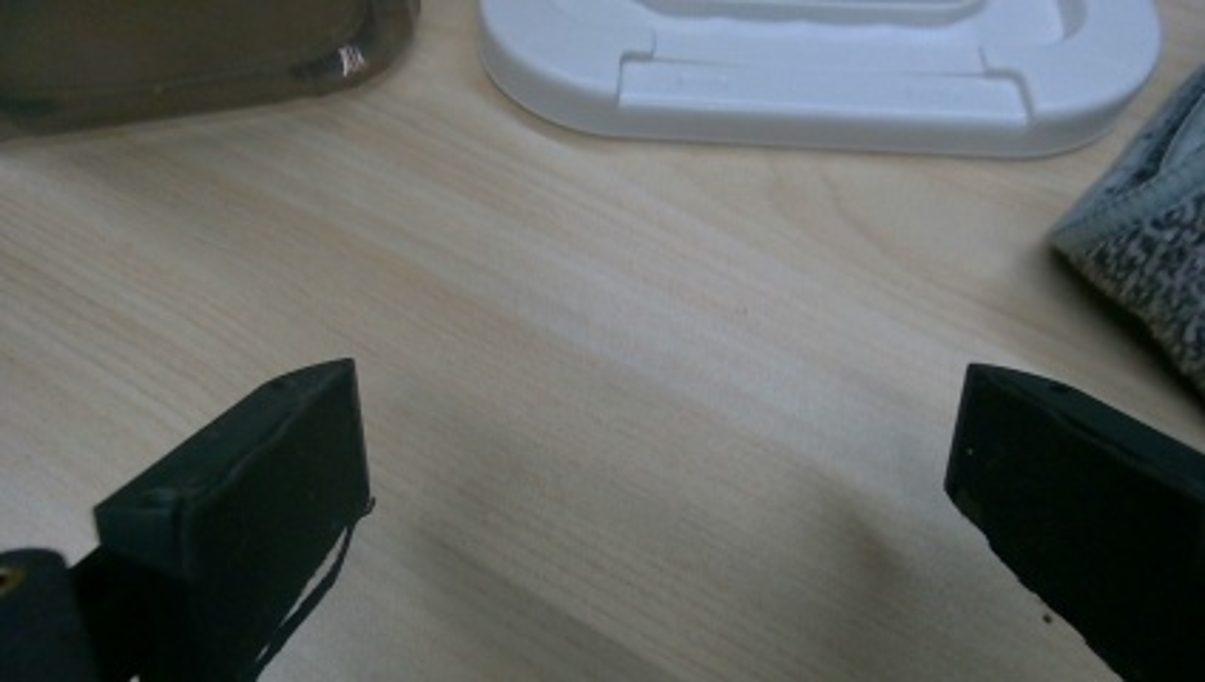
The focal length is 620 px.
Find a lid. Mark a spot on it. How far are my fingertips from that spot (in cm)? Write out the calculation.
Where the fingertips would meet: at (649, 388), depth ~ 11.2 cm
Lid: at (825, 72), depth ~ 14.6 cm
Ahead = object depth - fingertip depth = 14.6 - 11.2 = 3.4 cm
Right of the fingertips ~ 4.5 cm
Down from the fingertips ~ -7.2 cm
Straight-line distance = sqrt(ahead**2 + right**2 + down**2) = sqrt(3.4**2 + 4.5**2 + (-7.2)**2) = 9.1 cm
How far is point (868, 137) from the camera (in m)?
0.143
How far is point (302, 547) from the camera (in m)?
0.069
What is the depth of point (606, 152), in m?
0.148
